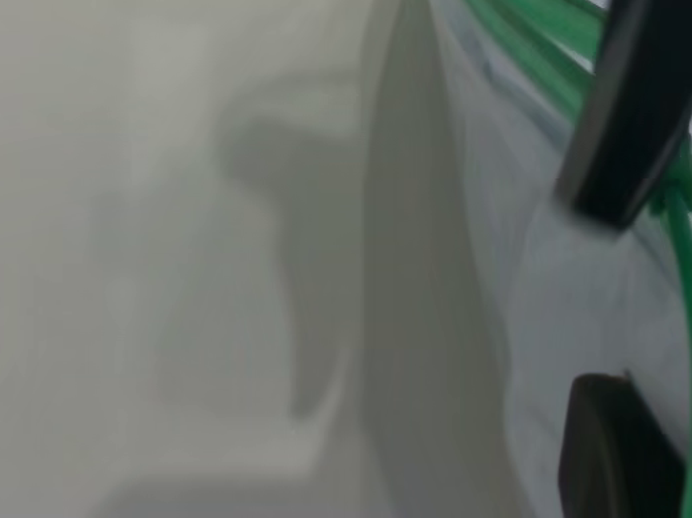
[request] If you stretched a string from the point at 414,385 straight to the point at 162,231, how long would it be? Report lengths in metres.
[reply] 0.106 metres.
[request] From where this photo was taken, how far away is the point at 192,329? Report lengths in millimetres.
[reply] 284 millimetres.
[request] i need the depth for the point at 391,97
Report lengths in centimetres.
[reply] 32.4 centimetres.
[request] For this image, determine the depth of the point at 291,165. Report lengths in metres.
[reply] 0.309 metres.
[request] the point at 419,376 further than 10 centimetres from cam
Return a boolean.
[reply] True
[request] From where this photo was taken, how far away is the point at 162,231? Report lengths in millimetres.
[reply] 294 millimetres.
